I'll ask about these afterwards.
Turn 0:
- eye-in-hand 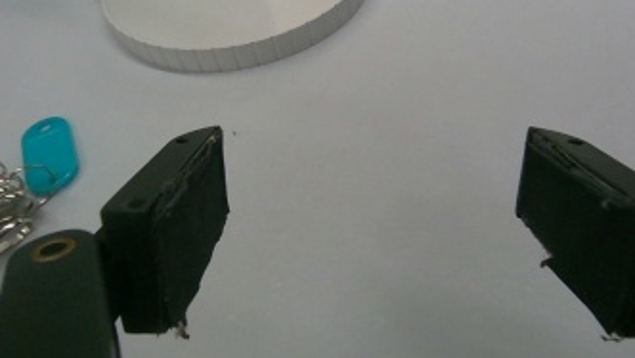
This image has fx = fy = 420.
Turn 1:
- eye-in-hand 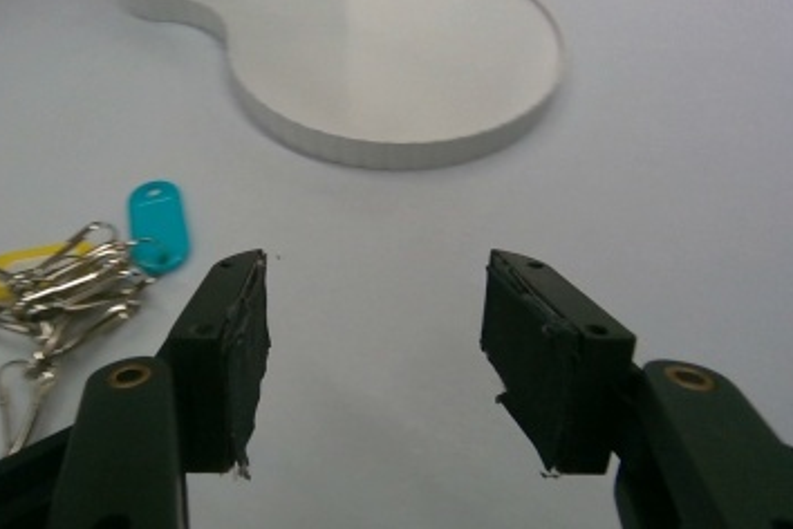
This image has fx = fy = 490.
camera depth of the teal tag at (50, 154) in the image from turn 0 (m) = 0.191
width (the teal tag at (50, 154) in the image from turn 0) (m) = 0.024
